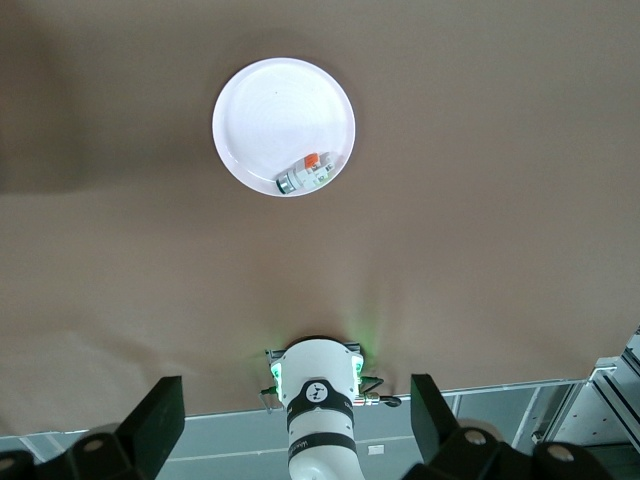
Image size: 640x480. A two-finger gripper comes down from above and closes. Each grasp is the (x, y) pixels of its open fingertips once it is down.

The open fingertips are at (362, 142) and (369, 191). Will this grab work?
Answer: No

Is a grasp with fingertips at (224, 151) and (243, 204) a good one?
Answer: No

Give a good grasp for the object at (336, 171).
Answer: [[302, 145], [308, 200]]

